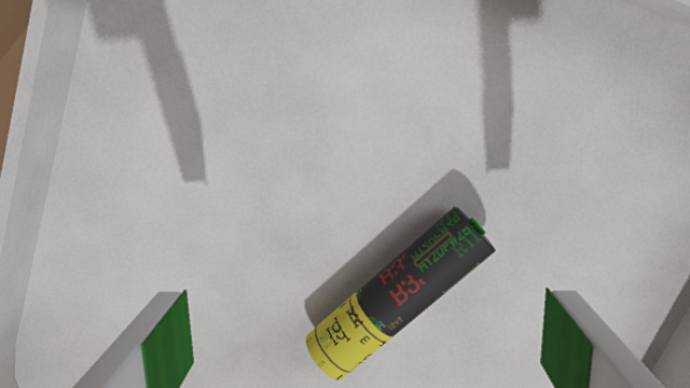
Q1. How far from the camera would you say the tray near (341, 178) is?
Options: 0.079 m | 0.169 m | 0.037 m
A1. 0.169 m

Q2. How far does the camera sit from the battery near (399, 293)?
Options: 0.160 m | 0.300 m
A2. 0.160 m

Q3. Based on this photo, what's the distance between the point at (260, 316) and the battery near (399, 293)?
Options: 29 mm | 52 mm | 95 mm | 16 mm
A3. 52 mm

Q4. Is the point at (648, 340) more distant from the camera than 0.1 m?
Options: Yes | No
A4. Yes

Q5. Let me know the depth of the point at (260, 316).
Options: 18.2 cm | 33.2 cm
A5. 18.2 cm

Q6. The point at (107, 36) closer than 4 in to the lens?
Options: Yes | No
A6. No

